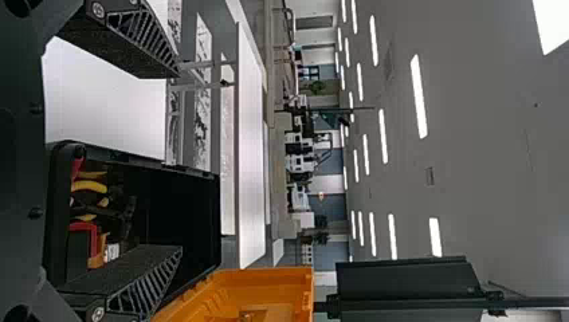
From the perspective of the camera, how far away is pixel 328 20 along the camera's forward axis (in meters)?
8.976

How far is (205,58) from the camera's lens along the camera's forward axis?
9.792ft

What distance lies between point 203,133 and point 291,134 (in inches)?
259.80

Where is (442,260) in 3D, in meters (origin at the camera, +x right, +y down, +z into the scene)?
(0.836, 0.554, 1.581)

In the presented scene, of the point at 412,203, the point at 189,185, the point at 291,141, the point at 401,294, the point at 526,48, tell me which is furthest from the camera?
the point at 291,141

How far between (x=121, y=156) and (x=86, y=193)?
178mm

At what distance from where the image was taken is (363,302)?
1442mm

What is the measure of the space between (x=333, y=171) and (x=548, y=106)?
9389mm

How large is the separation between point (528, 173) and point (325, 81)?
26.034 feet

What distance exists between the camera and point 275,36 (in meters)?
7.830

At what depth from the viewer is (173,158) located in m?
2.234

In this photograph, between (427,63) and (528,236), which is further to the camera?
(427,63)

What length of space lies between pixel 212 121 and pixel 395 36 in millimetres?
4148

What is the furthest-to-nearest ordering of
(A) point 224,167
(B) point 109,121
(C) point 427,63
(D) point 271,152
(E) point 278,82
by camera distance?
(E) point 278,82 > (D) point 271,152 > (C) point 427,63 > (A) point 224,167 > (B) point 109,121

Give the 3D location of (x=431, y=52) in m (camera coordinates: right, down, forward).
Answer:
(1.955, -1.467, 3.978)

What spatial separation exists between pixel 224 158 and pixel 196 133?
0.873m

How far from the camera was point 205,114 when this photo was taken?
2.948 meters

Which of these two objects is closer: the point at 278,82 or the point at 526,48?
the point at 526,48

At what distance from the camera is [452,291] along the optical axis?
1495mm

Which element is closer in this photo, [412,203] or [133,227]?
[133,227]

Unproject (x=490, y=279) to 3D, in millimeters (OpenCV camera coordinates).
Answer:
(1958, 1169, 2807)

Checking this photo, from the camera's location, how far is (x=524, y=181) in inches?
92.12

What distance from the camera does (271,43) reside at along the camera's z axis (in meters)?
6.732
